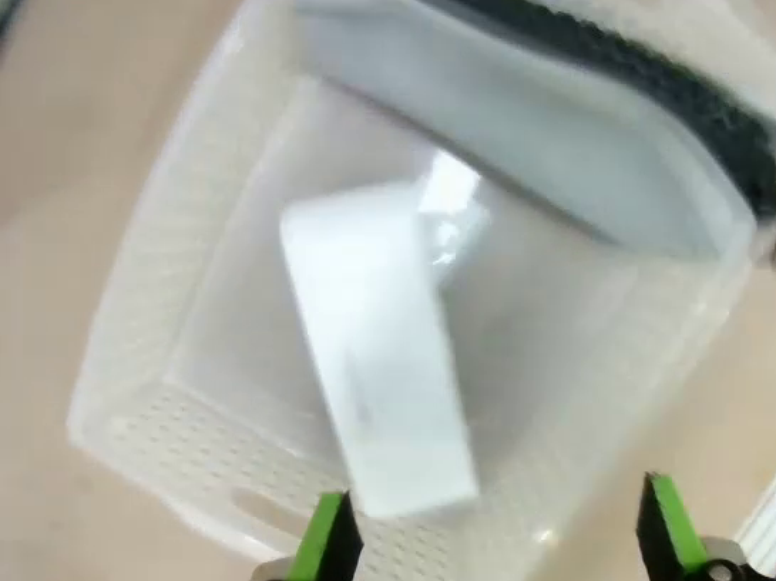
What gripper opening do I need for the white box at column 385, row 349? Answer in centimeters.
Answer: about 5.1 centimeters
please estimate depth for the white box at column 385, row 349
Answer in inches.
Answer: about 7.4 inches
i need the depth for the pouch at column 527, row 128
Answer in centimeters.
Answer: about 17.2 centimeters
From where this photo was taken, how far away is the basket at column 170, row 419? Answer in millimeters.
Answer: about 227 millimeters
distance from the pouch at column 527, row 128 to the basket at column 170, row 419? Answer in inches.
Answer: about 8.2 inches
